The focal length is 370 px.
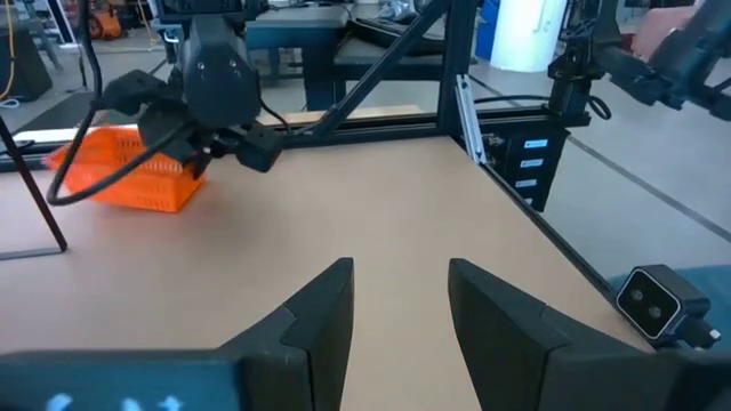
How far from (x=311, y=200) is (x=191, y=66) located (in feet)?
0.824

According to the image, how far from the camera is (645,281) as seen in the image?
29.5 cm

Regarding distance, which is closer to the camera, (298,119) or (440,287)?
(440,287)

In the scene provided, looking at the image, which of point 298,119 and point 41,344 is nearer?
point 41,344

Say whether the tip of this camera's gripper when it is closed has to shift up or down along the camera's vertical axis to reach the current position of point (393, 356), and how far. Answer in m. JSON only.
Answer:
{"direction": "down", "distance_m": 0.106}

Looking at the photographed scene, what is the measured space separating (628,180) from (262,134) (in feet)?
7.587

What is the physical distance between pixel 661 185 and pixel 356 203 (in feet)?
7.407

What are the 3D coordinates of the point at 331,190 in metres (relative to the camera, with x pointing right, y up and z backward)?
(-0.052, 0.027, -0.525)

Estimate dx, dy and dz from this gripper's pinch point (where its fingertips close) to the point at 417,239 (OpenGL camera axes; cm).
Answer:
(4.7, -1.6, -32.4)

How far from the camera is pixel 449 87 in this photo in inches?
24.68

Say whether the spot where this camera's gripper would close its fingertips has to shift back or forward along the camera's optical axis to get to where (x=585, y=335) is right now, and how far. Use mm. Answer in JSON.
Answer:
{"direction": "back", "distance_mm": 47}

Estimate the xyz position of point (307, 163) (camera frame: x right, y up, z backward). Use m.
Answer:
(-0.097, 0.072, -0.593)

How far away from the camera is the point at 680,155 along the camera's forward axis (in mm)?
2353

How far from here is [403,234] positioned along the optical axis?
0.440 meters

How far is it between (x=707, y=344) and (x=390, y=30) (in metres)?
0.945

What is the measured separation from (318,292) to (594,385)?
0.052 meters

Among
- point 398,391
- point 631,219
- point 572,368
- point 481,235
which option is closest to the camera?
point 572,368

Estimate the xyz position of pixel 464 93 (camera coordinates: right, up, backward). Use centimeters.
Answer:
(15.7, 19.1, -60.7)

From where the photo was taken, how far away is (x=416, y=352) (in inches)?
12.46

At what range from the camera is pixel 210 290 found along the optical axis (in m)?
0.373

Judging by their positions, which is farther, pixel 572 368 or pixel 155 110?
pixel 155 110

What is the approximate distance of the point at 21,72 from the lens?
3185 mm

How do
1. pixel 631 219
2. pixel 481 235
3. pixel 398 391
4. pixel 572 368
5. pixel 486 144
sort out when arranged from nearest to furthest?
pixel 572 368, pixel 398 391, pixel 481 235, pixel 486 144, pixel 631 219

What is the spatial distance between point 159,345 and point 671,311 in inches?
16.39

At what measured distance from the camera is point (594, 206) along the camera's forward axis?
1.869 m

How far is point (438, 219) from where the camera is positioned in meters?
0.463

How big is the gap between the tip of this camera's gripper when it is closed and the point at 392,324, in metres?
0.246
